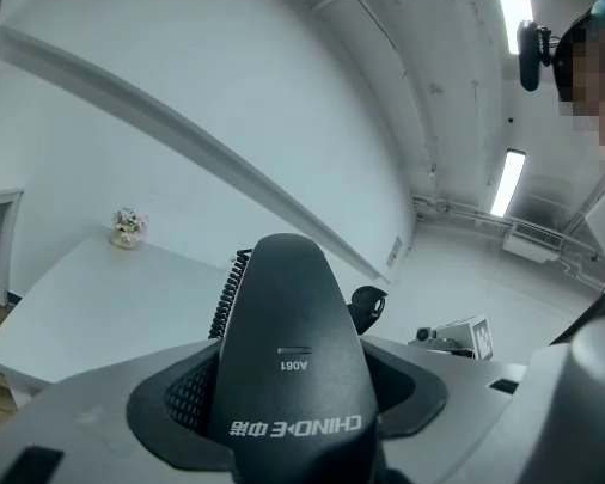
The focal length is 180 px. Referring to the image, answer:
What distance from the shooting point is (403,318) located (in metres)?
2.897

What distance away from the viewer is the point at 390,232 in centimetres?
255.2

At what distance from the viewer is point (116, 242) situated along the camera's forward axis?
1.881ft

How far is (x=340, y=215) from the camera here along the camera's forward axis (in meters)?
1.666

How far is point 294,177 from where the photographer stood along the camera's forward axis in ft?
4.026

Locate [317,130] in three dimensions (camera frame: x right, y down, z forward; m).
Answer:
(0.123, -0.834, 1.245)

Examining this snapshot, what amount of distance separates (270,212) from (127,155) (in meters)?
0.988

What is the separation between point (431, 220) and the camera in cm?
321.2

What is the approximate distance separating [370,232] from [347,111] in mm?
1326

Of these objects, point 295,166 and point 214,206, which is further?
point 295,166

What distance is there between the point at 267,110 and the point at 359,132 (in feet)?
3.247

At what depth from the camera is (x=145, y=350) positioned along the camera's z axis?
26.1 cm

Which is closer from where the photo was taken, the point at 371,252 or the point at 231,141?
the point at 231,141

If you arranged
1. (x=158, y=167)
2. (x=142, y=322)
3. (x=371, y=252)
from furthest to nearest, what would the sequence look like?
1. (x=371, y=252)
2. (x=158, y=167)
3. (x=142, y=322)

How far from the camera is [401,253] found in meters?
3.138

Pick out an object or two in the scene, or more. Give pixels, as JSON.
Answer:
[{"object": "telephone", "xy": [291, 388]}]

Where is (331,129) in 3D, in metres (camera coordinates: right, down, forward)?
(0.247, -0.905, 1.333)

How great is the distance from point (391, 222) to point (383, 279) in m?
1.040
